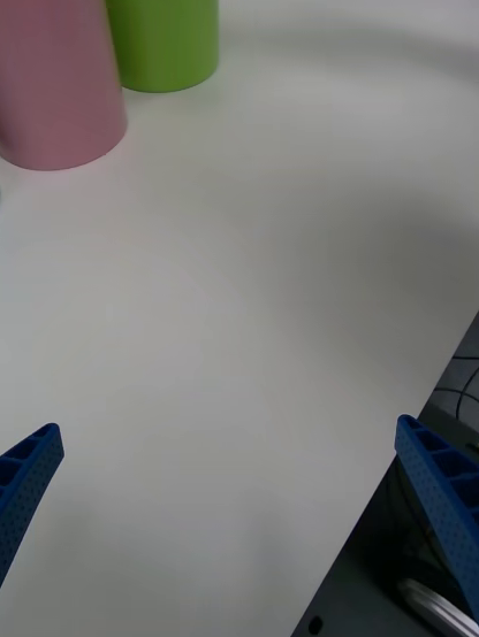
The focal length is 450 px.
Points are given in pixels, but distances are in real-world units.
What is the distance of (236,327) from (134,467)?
0.427 ft

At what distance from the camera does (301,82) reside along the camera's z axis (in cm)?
55.2

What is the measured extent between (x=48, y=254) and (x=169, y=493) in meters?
0.239

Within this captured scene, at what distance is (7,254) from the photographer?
0.402 m

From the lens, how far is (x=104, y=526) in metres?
0.284

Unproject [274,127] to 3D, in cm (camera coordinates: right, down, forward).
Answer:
(4.0, -21.7, 50.4)

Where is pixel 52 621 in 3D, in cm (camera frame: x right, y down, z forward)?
(-10.6, 17.1, 25.7)

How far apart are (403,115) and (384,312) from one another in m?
0.286

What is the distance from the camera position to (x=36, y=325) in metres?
0.364

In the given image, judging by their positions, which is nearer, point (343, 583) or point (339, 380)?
point (339, 380)

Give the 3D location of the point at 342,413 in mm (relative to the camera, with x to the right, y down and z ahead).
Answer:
(72, 66, 319)

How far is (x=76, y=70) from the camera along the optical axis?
1.284ft

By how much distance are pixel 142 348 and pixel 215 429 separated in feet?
0.290

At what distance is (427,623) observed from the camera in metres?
0.805

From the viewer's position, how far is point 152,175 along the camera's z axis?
0.461m

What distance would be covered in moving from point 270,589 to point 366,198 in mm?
347

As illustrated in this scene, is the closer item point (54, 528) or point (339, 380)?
point (54, 528)

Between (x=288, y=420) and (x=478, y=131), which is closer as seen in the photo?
(x=288, y=420)

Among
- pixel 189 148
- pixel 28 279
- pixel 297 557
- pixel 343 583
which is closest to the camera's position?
pixel 297 557

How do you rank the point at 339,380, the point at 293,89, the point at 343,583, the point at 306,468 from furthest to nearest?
the point at 343,583
the point at 293,89
the point at 339,380
the point at 306,468

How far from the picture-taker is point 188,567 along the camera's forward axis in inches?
10.59

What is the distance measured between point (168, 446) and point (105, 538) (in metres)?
0.067

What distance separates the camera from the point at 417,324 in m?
0.357
